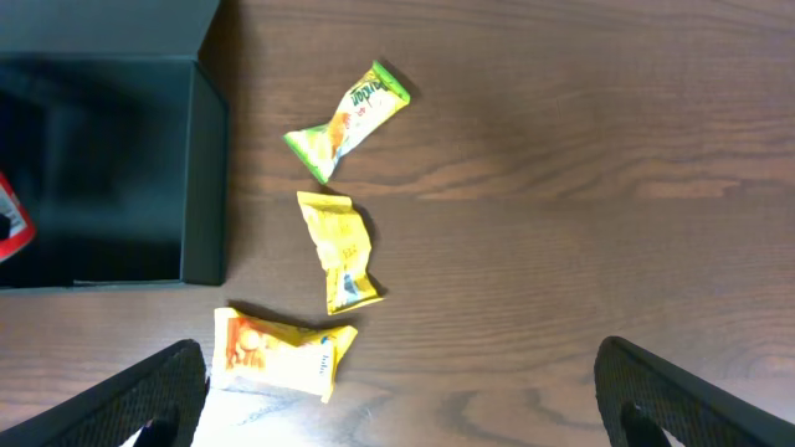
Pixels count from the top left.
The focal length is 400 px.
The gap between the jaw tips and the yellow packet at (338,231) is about 0.26 meters.
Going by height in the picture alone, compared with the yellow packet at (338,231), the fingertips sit lower.
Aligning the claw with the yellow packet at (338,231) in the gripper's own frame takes 0.05 meters to the left and 0.08 meters down.
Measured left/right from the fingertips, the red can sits 0.27 meters to the left.
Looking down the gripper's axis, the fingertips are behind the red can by 0.19 meters.
